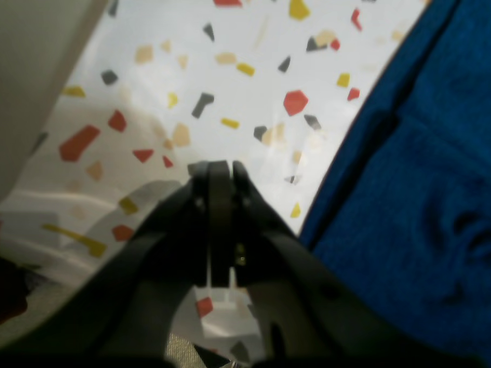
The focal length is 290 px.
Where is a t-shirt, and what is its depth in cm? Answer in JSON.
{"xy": [460, 216], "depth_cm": 15.9}
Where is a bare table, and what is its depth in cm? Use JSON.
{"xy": [217, 71], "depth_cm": 15.5}
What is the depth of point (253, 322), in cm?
14.5
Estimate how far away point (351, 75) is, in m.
0.16
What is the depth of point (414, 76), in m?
0.16
